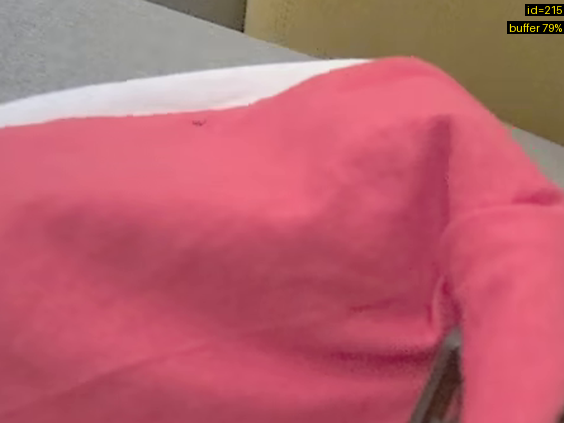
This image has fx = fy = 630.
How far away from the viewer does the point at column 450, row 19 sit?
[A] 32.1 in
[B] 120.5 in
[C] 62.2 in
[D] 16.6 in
[D] 16.6 in
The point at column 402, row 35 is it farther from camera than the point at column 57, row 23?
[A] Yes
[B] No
[A] Yes
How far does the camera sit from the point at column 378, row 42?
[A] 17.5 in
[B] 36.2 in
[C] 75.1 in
[A] 17.5 in
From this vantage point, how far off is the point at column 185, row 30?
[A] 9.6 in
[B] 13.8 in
[B] 13.8 in
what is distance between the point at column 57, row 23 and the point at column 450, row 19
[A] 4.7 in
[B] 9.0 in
[B] 9.0 in
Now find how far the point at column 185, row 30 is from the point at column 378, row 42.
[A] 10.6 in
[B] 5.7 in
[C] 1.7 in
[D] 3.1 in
[B] 5.7 in
